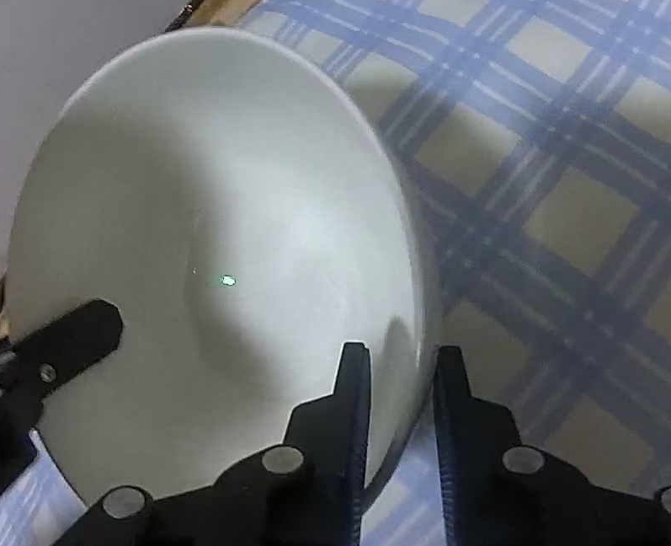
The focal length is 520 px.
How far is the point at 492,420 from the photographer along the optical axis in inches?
3.52

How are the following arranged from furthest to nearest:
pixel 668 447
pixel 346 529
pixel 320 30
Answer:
1. pixel 320 30
2. pixel 668 447
3. pixel 346 529

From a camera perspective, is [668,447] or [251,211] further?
[251,211]

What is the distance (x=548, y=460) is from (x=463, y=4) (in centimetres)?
19.3

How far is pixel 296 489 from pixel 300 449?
0.42 inches

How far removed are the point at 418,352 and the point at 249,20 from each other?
0.804ft

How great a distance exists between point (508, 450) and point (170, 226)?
143 mm

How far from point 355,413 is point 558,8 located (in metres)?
0.178

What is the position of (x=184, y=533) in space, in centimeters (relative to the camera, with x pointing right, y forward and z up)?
(-2.4, 7.1, -4.0)

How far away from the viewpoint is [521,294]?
157 mm

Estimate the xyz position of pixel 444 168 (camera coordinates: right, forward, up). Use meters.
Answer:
(0.039, 0.182, 0.038)

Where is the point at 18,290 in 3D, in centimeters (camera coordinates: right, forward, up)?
(-10.7, 15.1, -0.8)

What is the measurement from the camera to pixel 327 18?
0.781 ft

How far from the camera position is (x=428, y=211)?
0.592 feet

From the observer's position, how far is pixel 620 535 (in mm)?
62

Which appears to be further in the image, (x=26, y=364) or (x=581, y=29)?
(x=581, y=29)

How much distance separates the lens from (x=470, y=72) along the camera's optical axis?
7.39 inches

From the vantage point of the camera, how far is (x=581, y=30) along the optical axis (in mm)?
170

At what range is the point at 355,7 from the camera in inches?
9.08

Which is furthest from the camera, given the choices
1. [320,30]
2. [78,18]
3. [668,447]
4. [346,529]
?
[78,18]

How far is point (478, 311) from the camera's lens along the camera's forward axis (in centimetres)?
16.2

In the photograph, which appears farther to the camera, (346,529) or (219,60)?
(219,60)

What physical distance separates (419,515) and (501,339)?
0.063 meters
